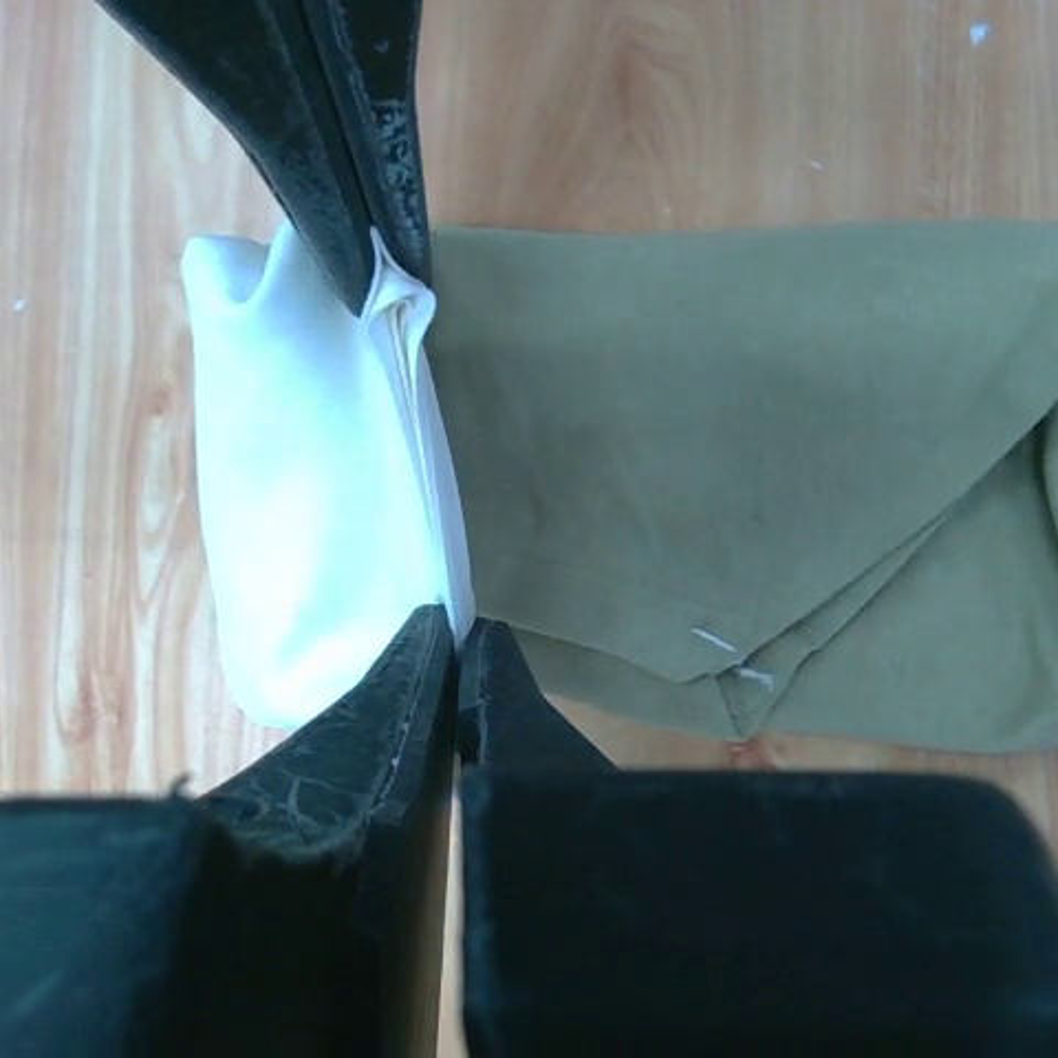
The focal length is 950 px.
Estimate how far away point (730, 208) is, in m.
0.184
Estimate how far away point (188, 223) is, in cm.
20.4
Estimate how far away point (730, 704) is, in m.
0.184
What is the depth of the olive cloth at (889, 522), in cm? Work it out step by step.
Actual span ≈ 9.7 cm
Endpoints: (879, 739), (905, 224)
Span in the image = √((905 - 879)² + (739 - 224)²) = 516 px
Distance from the camera = focal length × actual span / span in the image = 950 × 9.7 / 516 = 17.9 cm
